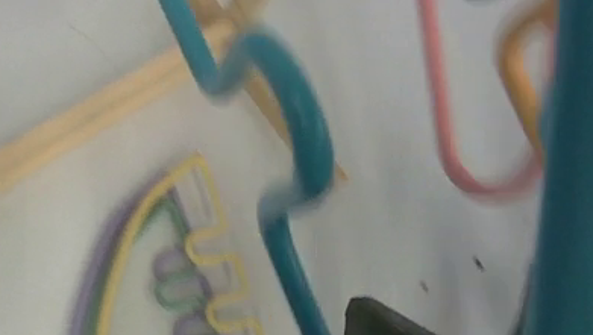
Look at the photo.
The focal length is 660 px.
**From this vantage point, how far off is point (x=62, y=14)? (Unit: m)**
Maybe 0.480 m.

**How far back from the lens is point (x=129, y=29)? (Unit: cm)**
Point (x=129, y=29) sits about 49.4 cm away.

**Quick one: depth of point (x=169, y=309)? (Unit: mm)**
Its depth is about 434 mm.

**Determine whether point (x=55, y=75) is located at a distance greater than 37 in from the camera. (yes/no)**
no

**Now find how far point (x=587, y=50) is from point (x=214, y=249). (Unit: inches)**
Estimated: 16.2 in.

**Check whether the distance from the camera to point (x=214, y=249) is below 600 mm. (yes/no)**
yes

